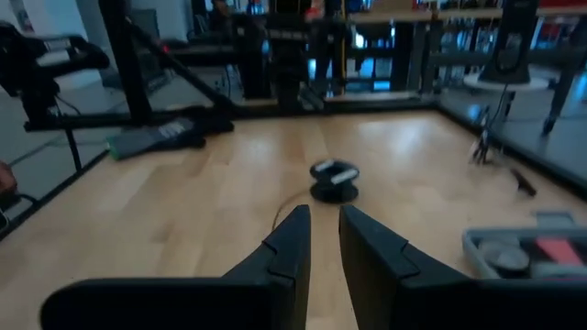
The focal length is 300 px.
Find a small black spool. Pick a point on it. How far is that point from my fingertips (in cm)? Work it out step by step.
Where the fingertips would meet: pixel (325, 217), depth ~ 10.9 cm
Small black spool: pixel (333, 191), depth ~ 40.9 cm
Forward = object depth - fingertip depth = 40.9 - 10.9 = 30.0 cm
Right of the fingertips ~ 3.9 cm
Down from the fingertips ~ 1.5 cm
Distance = sqrt(forward**2 + right**2 + down**2) = sqrt(30.0**2 + 3.9**2 + 1.5**2) = 30.3 cm
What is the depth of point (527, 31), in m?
1.506
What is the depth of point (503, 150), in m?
0.497
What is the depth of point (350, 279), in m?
0.089
